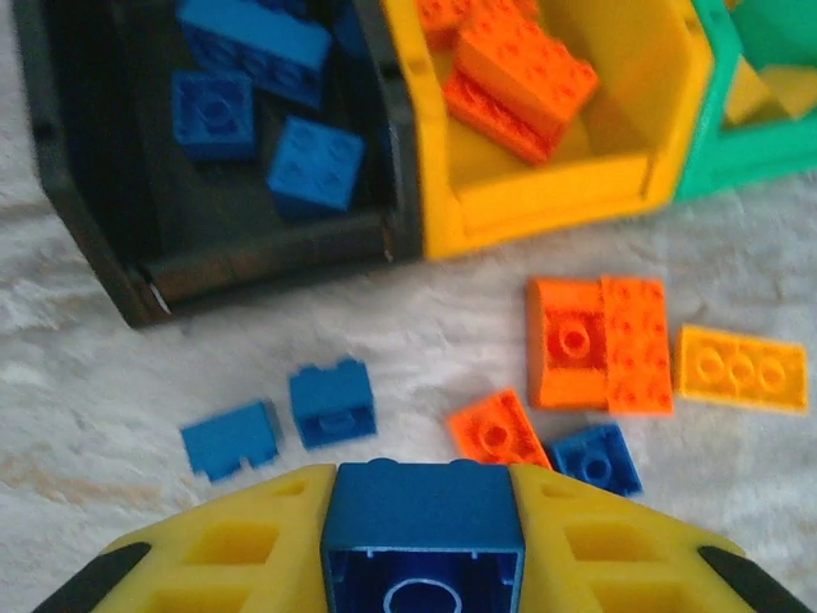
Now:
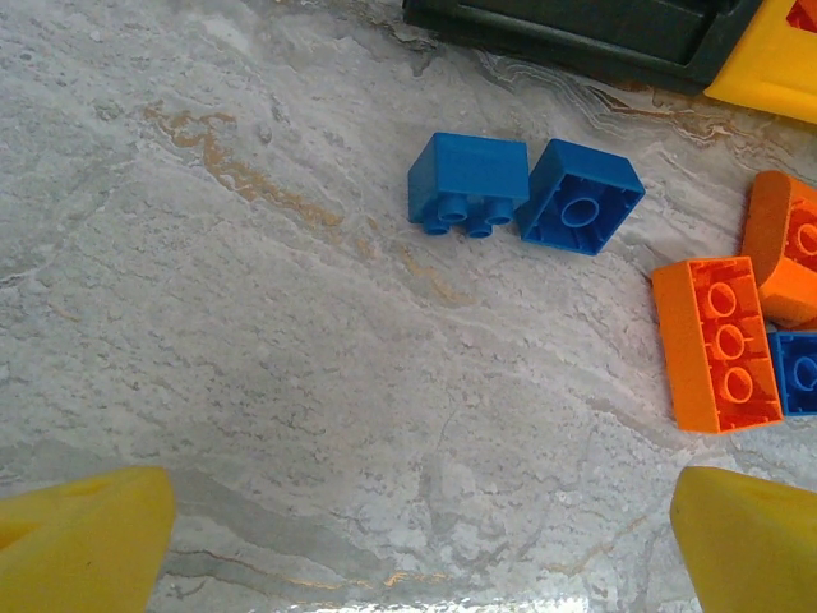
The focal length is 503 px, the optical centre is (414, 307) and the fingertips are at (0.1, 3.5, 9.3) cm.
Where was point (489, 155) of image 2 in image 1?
[228, 434]
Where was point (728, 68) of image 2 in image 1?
[427, 238]
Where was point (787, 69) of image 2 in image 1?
[484, 216]
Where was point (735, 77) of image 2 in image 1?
[439, 241]
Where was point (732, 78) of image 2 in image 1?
[437, 243]
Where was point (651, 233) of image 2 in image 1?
[440, 376]
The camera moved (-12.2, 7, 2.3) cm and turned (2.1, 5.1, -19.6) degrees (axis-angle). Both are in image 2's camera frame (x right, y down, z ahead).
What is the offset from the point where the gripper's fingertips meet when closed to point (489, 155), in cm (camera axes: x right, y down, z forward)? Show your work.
Same point in image 1: (228, 434)
Lens distortion: small
Without the rotation = (228, 434) rotated by (-2.1, -5.1, 19.6) degrees = (137, 378)
Disparity in x = 137 - 489 = -352 px
Pixels from centre = 137 - 414 = -277 px
Depth = (focal length * move right - pixels from centre * move ahead) / disparity = (503 * (-12.2) - (-277) * 2.3) / (-352) = (-6136.6 - (-637.1)) / (-352) = -5499.5 / (-352) = 15.6 cm
Right of the camera = (x - centre x) * depth / focal length = (489 - 414) * 15.6 / 503 = 2.3 cm
Down from the camera = (y - centre y) * depth / focal length = (155 - 307) * 15.6 / 503 = -4.7 cm
Offset = (right, down, depth) - fingertips = (2.3, -4.7, 15.6) - (0.1, 3.5, 9.3) = (2.2, -8.2, 6.3) cm
Is that point where the fingertips would close? no
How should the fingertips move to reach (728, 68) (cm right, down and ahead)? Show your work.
Same point in image 1: (427, 238)
Lens distortion: small
Without the rotation = (427, 238) rotated by (-2.1, -5.1, 19.6) degrees = (402, 257)
Disparity in x = 402 - 728 = -326 px
Pixels from centre = 402 - 414 = -12 px
Depth = (focal length * move right - pixels from centre * move ahead) / disparity = (503 * (-12.2) - (-12) * 2.3) / (-326) = (-6136.6 - (-27.6)) / (-326) = -6109 / (-326) = 18.7 cm
Right of the camera ~ 11.8 cm
Down from the camera ~ -9.0 cm
Offset = (right, down, depth) - fingertips = (11.8, -9.0, 18.7) - (0.1, 3.5, 9.3) = (11.7, -12.5, 9.4) cm
Is that point where the fingertips would close? no
